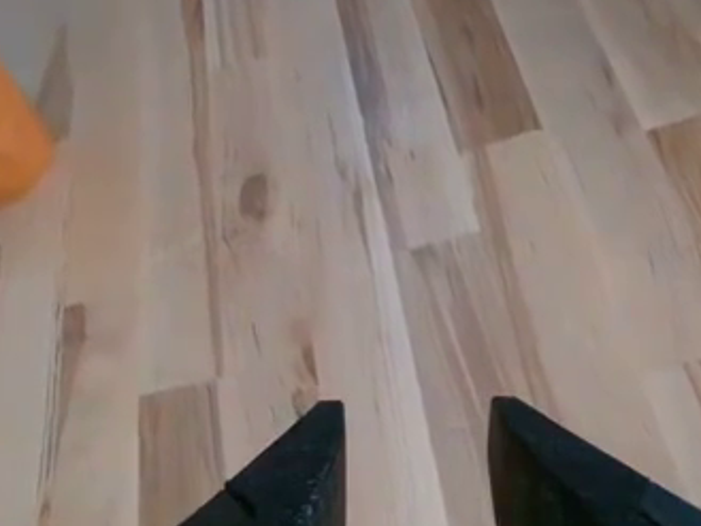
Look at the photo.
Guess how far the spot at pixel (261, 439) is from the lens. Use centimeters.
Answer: 30.1 cm
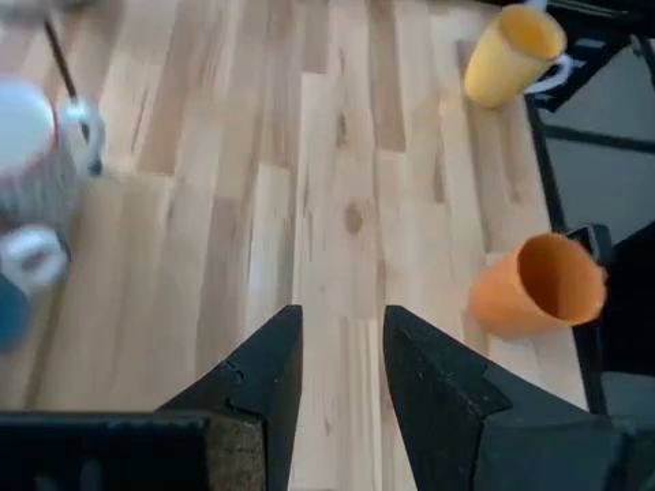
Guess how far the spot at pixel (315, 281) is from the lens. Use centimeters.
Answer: 44.9 cm
